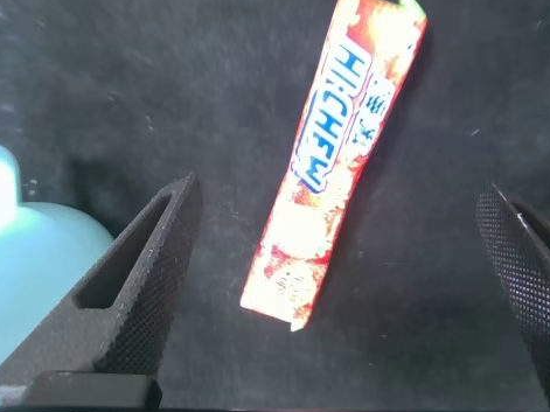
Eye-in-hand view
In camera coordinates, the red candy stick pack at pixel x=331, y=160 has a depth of 134 mm.
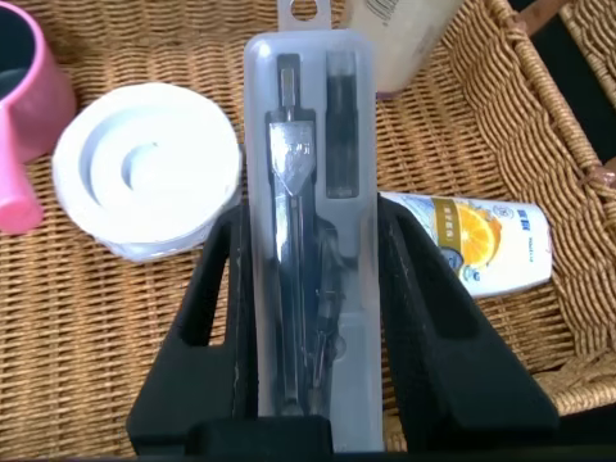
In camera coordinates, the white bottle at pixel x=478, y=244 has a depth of 230 mm.
